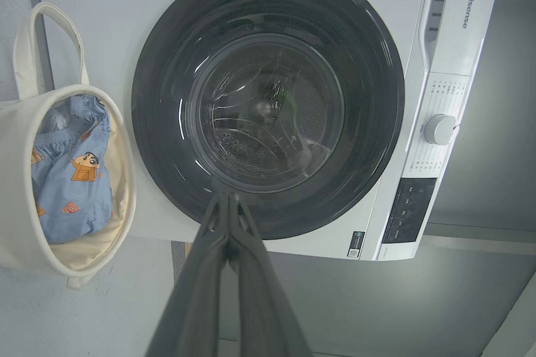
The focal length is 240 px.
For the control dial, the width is 6.0cm.
